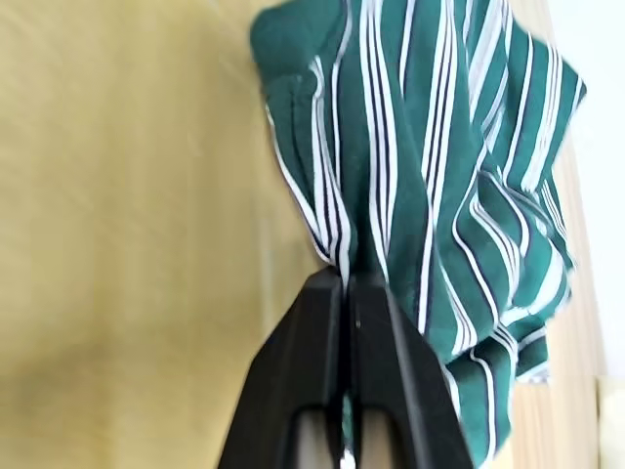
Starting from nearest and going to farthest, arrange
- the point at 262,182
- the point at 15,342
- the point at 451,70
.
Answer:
the point at 15,342 < the point at 262,182 < the point at 451,70

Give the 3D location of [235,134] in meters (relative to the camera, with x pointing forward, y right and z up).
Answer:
(0.102, -0.029, 0.040)

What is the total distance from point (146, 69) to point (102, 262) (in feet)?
0.185

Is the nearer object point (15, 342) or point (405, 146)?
point (15, 342)

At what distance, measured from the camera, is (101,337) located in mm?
72

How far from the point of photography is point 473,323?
133mm

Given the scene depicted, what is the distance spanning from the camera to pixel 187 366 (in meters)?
0.085

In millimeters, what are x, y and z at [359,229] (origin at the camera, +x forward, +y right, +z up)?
(107, 15, 8)

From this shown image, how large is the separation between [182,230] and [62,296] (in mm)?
32

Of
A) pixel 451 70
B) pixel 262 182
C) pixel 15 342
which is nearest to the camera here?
pixel 15 342

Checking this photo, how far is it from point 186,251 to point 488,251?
13.7 cm

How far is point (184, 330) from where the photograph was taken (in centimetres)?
8.5

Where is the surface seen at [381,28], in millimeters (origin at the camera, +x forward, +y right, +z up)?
(127, 26, 95)

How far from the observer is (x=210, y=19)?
100 mm

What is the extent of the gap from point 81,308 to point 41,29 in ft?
0.219

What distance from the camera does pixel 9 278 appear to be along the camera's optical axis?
6.1cm

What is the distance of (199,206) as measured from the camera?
0.092 metres

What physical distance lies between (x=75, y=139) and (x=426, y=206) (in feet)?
0.363

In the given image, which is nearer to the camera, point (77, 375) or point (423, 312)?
point (77, 375)

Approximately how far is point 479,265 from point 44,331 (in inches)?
6.27

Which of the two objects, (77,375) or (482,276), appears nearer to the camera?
(77,375)

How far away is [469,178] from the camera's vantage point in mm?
152

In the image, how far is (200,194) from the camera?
9.3cm
